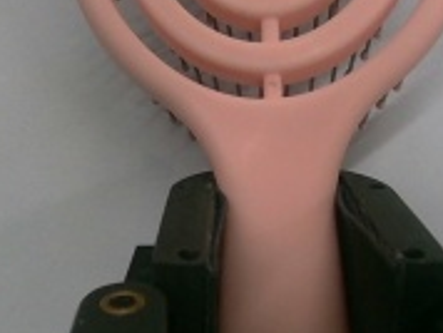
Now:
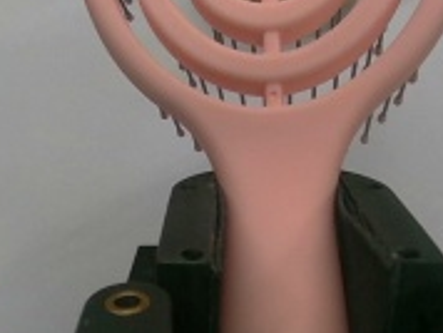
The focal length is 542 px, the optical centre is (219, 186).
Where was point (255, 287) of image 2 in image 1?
moved
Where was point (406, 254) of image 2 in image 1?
on the gripper
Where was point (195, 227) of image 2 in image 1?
on the gripper
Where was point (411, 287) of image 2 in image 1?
on the gripper
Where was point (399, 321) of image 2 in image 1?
on the gripper
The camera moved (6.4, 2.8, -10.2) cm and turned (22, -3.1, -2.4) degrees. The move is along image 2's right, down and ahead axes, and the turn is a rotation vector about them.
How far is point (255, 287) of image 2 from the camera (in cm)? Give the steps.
Match in image 1: it moved, so can't triangulate
Depth by eye ≈ 8.0 cm
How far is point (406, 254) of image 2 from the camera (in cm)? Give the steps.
Match in image 1: it moves with the camera, so can't triangulate
Depth by eye ≈ 6.6 cm
